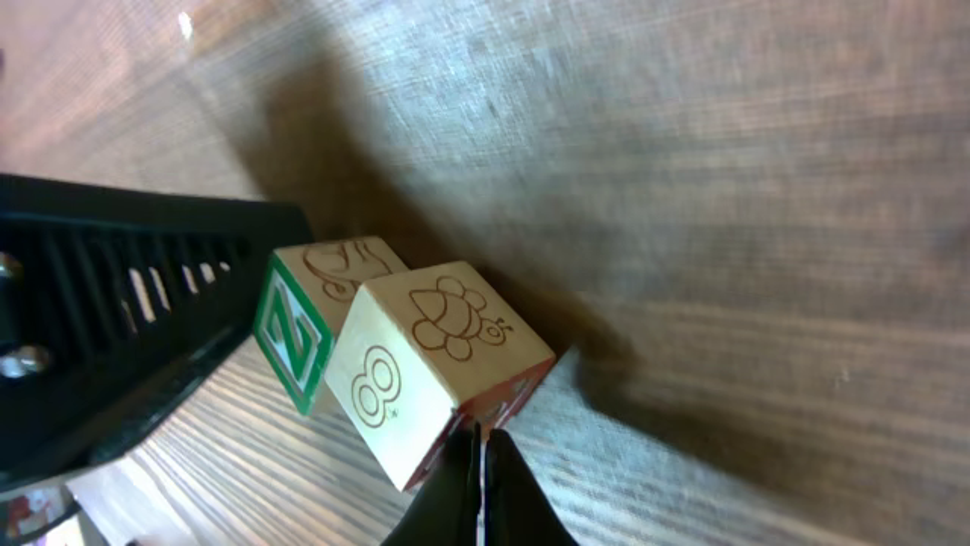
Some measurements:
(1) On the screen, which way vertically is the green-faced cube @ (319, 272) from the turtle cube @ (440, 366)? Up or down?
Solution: up
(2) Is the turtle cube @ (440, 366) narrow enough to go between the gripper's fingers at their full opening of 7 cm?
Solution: yes
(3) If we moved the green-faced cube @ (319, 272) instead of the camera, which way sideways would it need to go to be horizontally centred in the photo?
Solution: right
